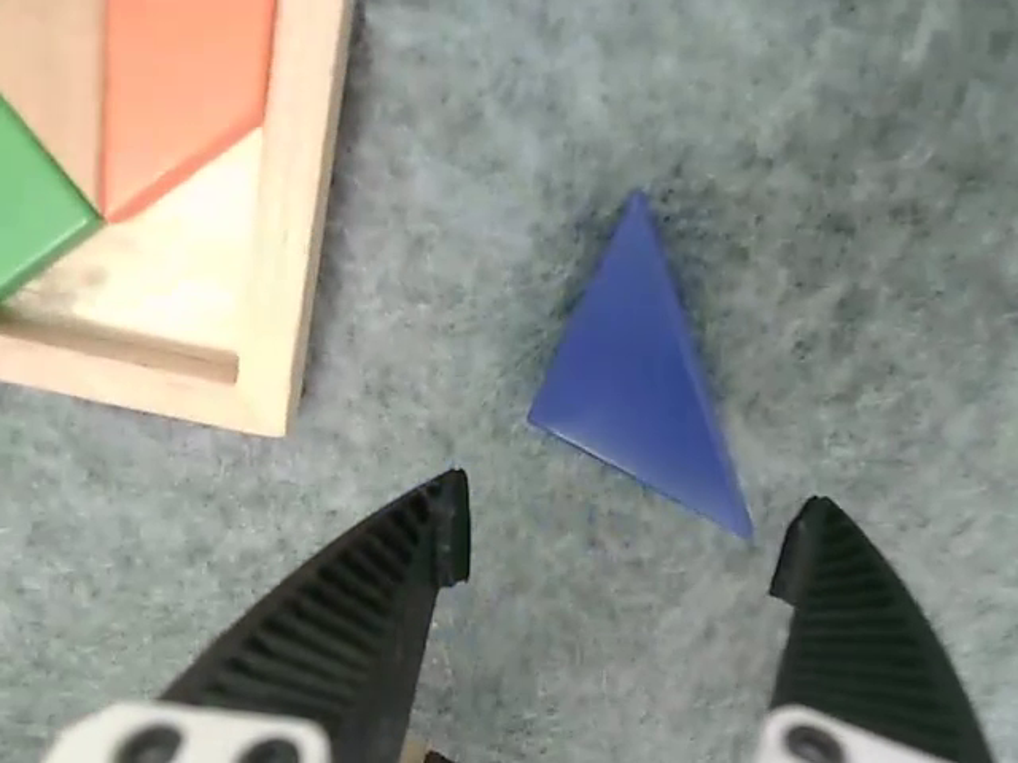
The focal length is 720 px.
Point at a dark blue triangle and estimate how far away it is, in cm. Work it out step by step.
Location: (640, 374)
Edge pixels: (528, 418), (697, 364)
Size in the image = sqrt((697 - 528)**2 + (418 - 364)**2) = 177 px
Real size ~ 3.3 cm
Depth = focal length * real size / size in the image = 720 * 3.3 / 177 = 13.4 cm
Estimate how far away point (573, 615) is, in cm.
16.7
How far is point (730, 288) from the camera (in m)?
0.14
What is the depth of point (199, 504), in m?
0.16
